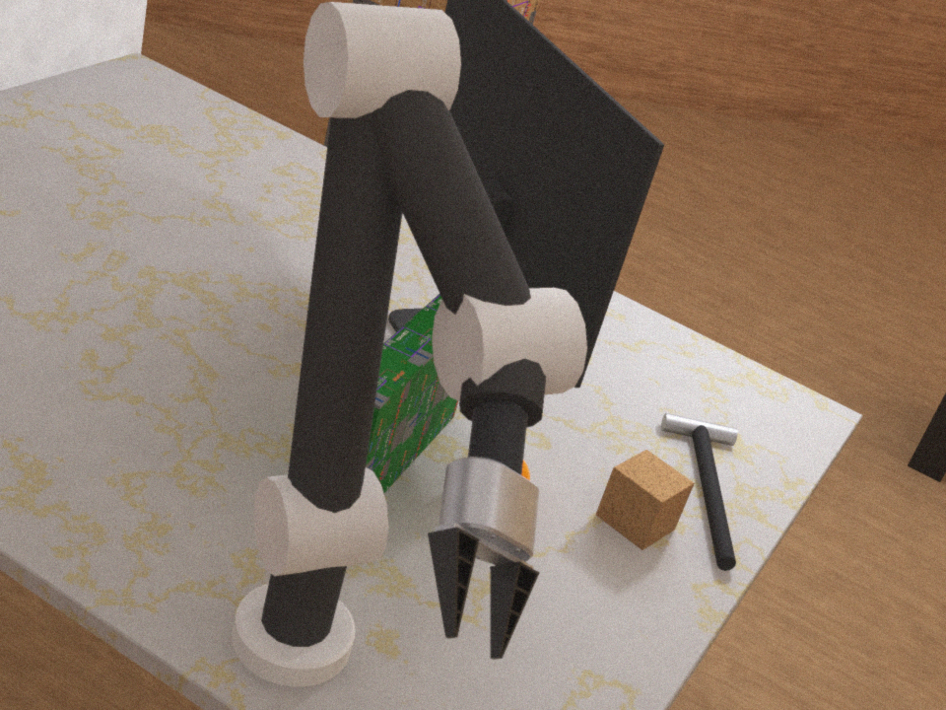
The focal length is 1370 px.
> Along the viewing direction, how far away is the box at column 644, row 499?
5.7 feet.
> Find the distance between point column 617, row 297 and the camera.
7.7 feet.
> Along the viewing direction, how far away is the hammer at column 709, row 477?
6.3 feet.
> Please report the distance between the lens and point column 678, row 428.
6.6 feet.
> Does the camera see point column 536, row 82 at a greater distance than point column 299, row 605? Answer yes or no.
Yes.
